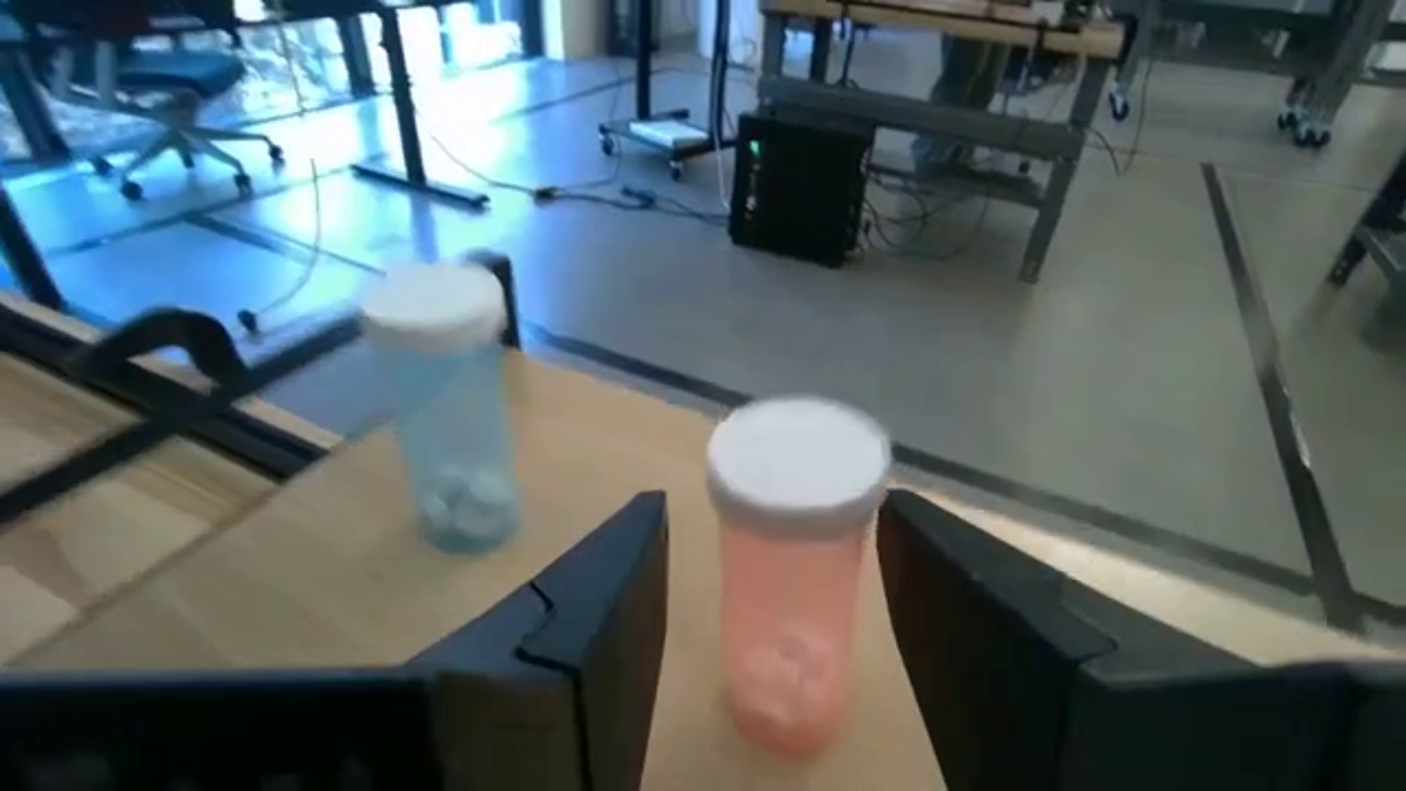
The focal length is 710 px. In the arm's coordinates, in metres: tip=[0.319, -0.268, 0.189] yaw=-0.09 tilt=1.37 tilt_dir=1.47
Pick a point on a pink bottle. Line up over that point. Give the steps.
Pink bottle: pixel (796, 559)
Going straight down, the gripper lands at: (785, 517)
Offset right in the image ≈ 0.001 m
Offset up in the image ≈ -0.009 m
Image right, in the arm's axes = (cos(yaw), sin(yaw)) = (cos(-0.09), sin(-0.09)) = (0.996, -0.090)
Image up, in the arm's axes = (-sin(yaw), cos(yaw)) = (0.090, 0.996)
Move = offset right × image right + offset up × image up = 0.001 × (0.996, -0.090) + (-0.009) × (0.090, 0.996) = (0.000, -0.009) m
New position = tip + move = (0.319, -0.268) + (0.000, -0.009) = (0.319, -0.277) m
Distance to move = √(0.000² + (-0.009)²) = 0.009 m
Lined up already (within 0.02 m)? 0.009 < 0.02, so yes
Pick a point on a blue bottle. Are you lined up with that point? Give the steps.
Blue bottle: pixel (447, 418)
Going straight down, the gripper lands at: (785, 517)
Offset right in the image ≈ -0.066 m
Offset up in the image ≈ 0.039 m
Image right, in the arm's axes = (cos(yaw), sin(yaw)) = (cos(-0.09), sin(-0.09)) = (0.996, -0.090)
Image up, in the arm's axes = (-sin(yaw), cos(yaw)) = (0.090, 0.996)
Move = offset right × image right + offset up × image up = -0.066 × (0.996, -0.090) + 0.039 × (0.090, 0.996) = (-0.062, 0.045) m
New position = tip + move = (0.319, -0.268) + (-0.062, 0.045) = (0.257, -0.223) m
Distance to move = √((-0.062)² + 0.045²) = 0.077 m
Lined up (within 0.02 m)? 0.077 ≥ 0.02, so no
